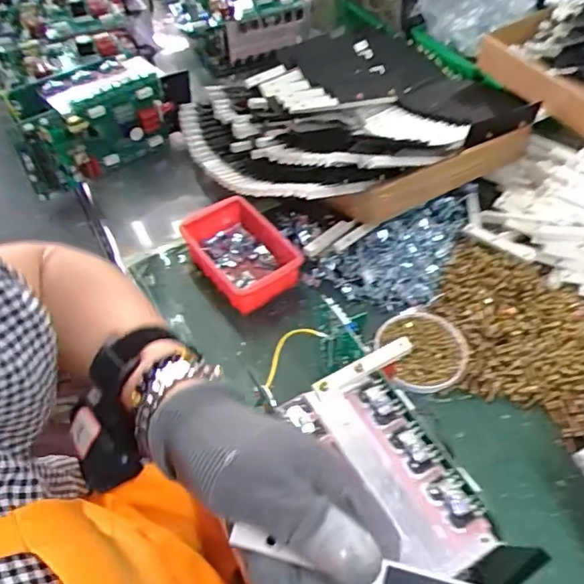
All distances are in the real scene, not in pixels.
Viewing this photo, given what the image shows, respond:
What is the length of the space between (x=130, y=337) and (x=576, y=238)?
20.89 inches

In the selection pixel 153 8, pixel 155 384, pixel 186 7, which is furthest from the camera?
pixel 153 8

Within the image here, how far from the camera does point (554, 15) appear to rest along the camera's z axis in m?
0.804

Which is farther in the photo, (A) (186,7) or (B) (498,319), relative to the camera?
(A) (186,7)

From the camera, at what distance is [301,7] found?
3.353 feet

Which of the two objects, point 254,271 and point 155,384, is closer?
point 155,384

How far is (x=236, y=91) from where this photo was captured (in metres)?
0.880

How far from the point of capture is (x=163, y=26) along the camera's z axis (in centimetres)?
113.5

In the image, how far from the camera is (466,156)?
2.269 feet

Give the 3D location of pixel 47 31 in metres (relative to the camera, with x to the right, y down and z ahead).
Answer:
(-0.429, -0.458, 0.929)

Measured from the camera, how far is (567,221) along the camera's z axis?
0.647 m

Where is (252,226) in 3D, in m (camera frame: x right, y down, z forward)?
(-0.054, -0.089, 0.724)

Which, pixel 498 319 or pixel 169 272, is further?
pixel 169 272

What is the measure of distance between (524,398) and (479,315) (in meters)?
0.107

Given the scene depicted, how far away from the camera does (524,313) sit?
617 millimetres

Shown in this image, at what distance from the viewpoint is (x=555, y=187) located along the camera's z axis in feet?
2.203

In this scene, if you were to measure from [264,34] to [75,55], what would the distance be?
1.156ft

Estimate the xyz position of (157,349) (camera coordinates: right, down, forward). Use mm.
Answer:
(-83, 35, 328)

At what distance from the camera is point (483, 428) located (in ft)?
1.792

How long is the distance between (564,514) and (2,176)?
0.929 meters

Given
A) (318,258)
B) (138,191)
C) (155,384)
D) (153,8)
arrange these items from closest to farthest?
(155,384), (318,258), (138,191), (153,8)

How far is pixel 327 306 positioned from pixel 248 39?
722mm

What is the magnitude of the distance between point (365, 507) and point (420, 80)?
2.610 feet
